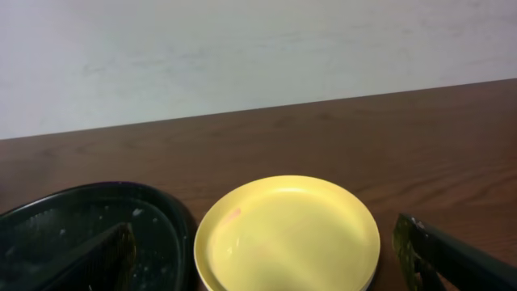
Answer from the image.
Input: For the yellow plate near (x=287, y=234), what's the left/right correction for the gripper? (in cm) Tell me briefly.
Output: 3.5 centimeters right to line up with the yellow plate.
Input: distance from camera to the yellow plate? (in cm) Answer in a sentence.
Output: Its depth is about 29.2 centimeters.
